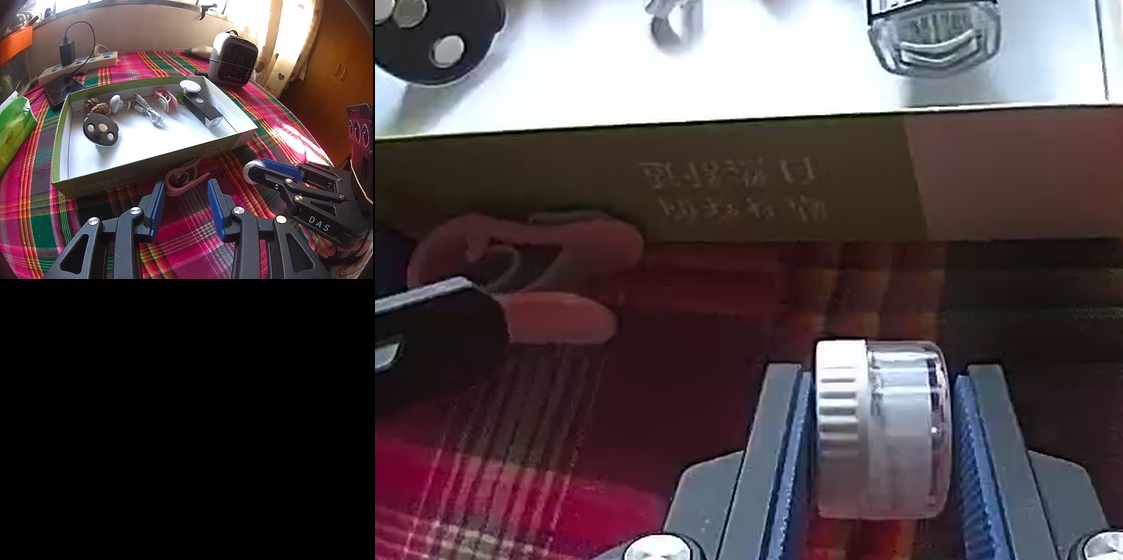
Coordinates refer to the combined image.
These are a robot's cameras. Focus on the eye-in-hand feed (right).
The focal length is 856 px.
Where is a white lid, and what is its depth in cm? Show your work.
Location: (882, 427)
Edges: (815, 429), (951, 429)
Size in the image = 951 - 815 = 136 px
Actual size ≈ 1.7 cm
Distance from the camera = focal length * actual size / size in the image = 856 * 1.7 / 136 = 10.7 cm
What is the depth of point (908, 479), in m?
0.102
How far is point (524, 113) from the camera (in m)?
0.206
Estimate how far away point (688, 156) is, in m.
0.146
